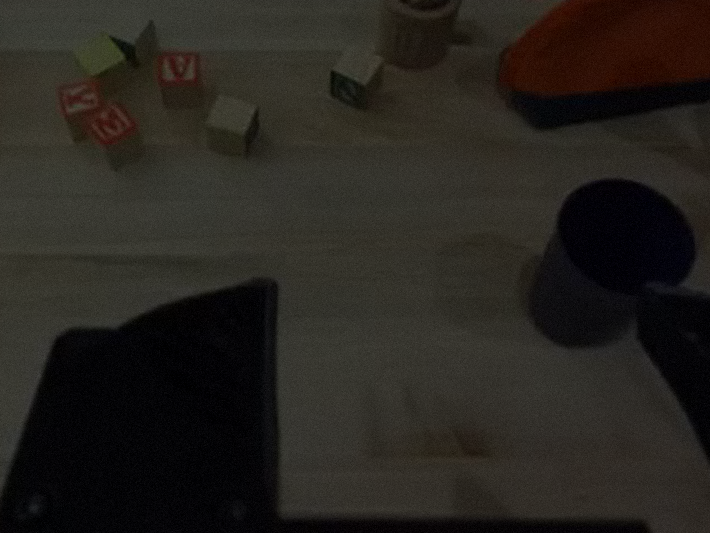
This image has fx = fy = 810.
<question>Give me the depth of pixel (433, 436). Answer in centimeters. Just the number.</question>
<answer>51.1</answer>
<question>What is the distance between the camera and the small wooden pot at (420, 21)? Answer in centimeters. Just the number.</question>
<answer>59.2</answer>
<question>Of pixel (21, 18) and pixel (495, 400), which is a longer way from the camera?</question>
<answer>pixel (21, 18)</answer>
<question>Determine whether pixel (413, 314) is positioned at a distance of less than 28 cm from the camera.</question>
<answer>no</answer>
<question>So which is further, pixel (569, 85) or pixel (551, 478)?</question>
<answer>pixel (569, 85)</answer>
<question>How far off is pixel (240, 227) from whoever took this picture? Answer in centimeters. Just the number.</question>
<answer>56.4</answer>
